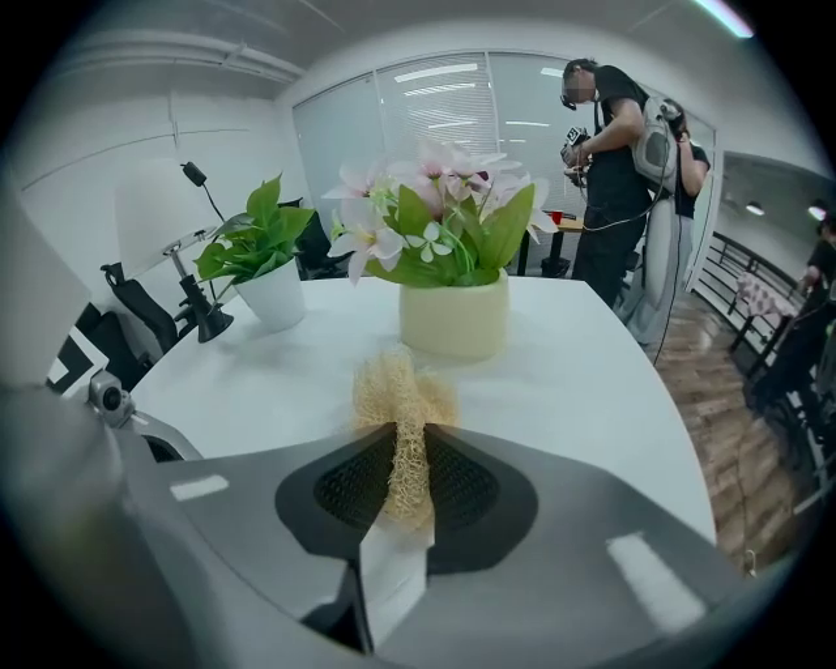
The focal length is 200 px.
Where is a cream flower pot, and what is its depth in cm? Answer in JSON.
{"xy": [455, 314], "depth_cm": 17.3}
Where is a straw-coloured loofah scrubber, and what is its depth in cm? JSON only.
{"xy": [402, 391], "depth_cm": 10.7}
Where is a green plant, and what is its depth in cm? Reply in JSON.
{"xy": [268, 282], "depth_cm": 23.0}
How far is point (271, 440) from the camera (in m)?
0.140
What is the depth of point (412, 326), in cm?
20.4
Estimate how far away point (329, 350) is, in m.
0.233
